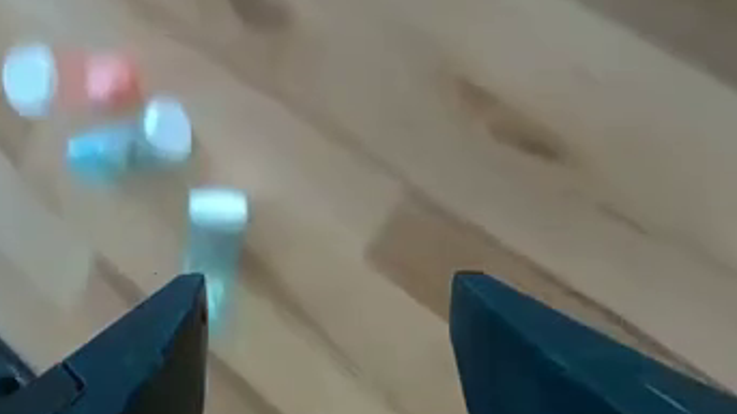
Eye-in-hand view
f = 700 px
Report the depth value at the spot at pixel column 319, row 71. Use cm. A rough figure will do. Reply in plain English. It's about 30 cm away.
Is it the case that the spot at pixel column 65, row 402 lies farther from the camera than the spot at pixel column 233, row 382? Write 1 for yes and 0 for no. 0
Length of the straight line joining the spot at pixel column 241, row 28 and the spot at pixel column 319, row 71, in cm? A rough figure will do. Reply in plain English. My estimate is 4 cm.
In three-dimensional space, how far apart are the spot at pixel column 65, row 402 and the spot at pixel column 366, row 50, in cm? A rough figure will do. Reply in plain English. I get 25 cm.
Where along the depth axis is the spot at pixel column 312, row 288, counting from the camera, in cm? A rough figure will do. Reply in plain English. 32 cm or so.
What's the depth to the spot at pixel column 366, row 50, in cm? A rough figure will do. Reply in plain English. That's 29 cm.
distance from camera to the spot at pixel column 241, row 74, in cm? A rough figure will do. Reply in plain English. Maybe 31 cm.
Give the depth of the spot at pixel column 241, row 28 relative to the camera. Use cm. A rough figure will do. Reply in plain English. It's 31 cm away.
